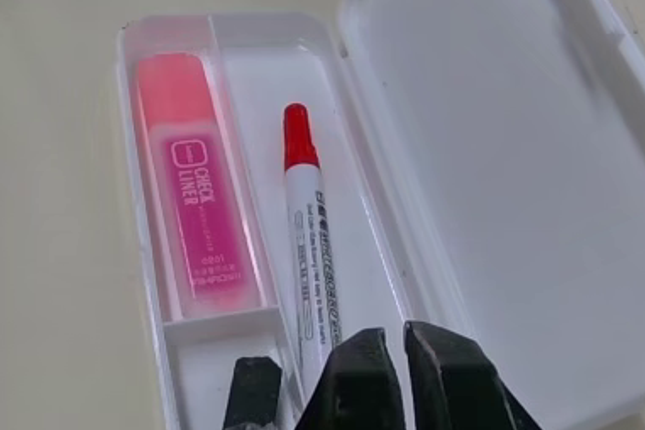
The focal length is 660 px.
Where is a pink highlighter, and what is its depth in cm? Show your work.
Position in the image: (190, 183)
Edge pixels: (151, 194), (228, 175)
Size in pixels = √((228 − 151)² + (194 − 175)²) = 79 px
Physical size ≈ 2.8 cm
Depth = focal length × physical size ÷ size in pixels = 660 × 2.8 ÷ 79 = 23.4 cm
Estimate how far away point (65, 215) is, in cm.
22.6
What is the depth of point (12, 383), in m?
0.197
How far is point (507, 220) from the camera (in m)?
0.204
